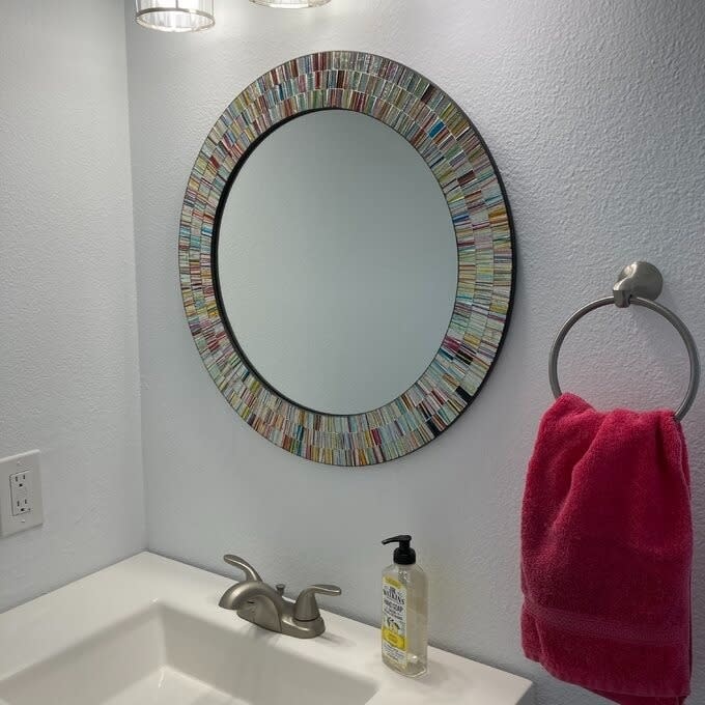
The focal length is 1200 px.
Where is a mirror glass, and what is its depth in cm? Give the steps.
Position in the image: (336, 261)
Edges: (326, 110), (346, 413)
Size in pixels = sqrt((346 - 326)^2 + (413 - 110)^2) = 304 px
Actual size ≈ 43.7 cm
Depth = focal length * actual size / size in pixels = 1200 * 43.7 / 304 = 172.5 cm
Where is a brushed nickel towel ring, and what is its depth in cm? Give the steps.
Position in the image: (638, 294)
Edges: (575, 311), (694, 340)
Size in pixels = sqrt((694 - 575)^2 + (340 - 311)^2) = 122 px
Actual size ≈ 15.0 cm
Depth = focal length * actual size / size in pixels = 1200 * 15.0 / 122 = 147.5 cm
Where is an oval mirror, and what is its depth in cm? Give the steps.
Position in the image: (347, 257)
Edges: (332, 52), (360, 462)
Size in pixels = sqrt((360 - 332)^2 + (462 - 52)^2) = 411 px
Actual size ≈ 58.8 cm
Depth = focal length * actual size / size in pixels = 1200 * 58.8 / 411 = 171.7 cm
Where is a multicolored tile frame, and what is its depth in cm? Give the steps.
Position in the image: (471, 231)
Edges: (343, 51), (371, 461)
Size in pixels = sqrt((371 - 343)^2 + (461 - 51)^2) = 411 px
Actual size ≈ 57.6 cm
Depth = focal length * actual size / size in pixels = 1200 * 57.6 / 411 = 168.2 cm
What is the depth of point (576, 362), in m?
1.557
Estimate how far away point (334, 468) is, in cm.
178.4
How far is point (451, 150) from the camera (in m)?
1.607
